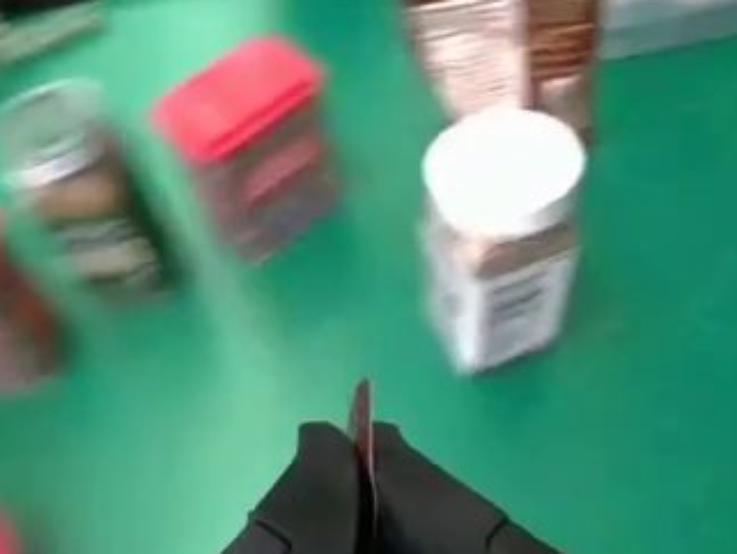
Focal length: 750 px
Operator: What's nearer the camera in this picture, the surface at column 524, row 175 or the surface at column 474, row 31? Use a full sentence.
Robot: In this photo, of the surface at column 524, row 175 and the surface at column 474, row 31, the one closer to the camera is the surface at column 524, row 175.
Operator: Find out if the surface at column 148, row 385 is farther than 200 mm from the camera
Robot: yes
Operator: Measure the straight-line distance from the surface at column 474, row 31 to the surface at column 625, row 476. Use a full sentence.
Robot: The distance separating the surface at column 474, row 31 and the surface at column 625, row 476 is roughly 190 mm.
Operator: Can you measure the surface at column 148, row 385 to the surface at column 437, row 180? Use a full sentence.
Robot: The actual distance between the surface at column 148, row 385 and the surface at column 437, row 180 is close to 174 mm.
